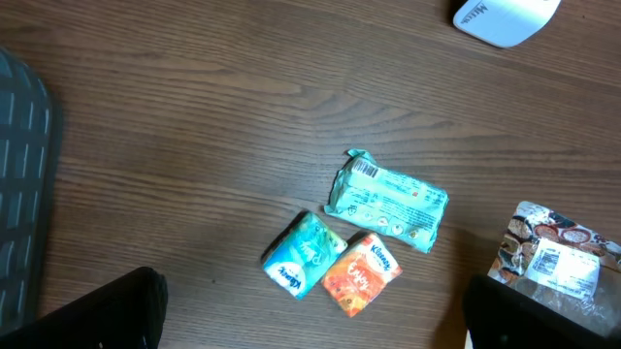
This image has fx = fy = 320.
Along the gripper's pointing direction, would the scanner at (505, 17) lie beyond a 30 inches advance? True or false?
false
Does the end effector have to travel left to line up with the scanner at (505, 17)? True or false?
false
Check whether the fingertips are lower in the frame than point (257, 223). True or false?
true
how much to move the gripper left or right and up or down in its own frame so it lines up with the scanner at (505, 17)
8.3 inches right, then 3.0 inches up
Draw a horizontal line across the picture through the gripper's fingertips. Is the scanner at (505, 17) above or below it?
above
